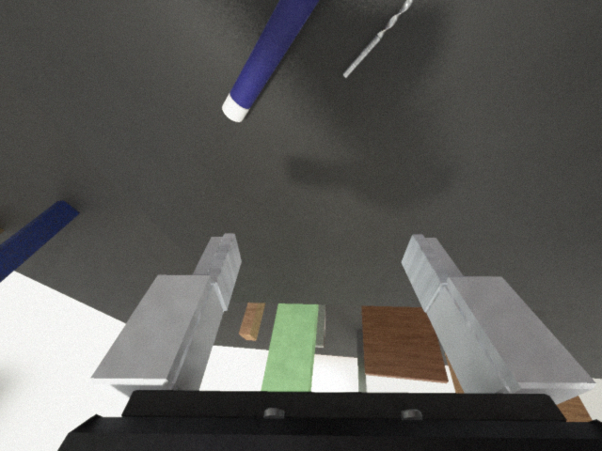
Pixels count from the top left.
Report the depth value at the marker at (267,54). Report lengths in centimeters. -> Around 14.7 cm
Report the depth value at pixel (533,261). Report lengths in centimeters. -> Around 28.5 cm
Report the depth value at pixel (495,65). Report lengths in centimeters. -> Around 14.9 cm
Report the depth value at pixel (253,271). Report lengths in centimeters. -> Around 39.8 cm
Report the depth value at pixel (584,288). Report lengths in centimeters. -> Around 31.2 cm
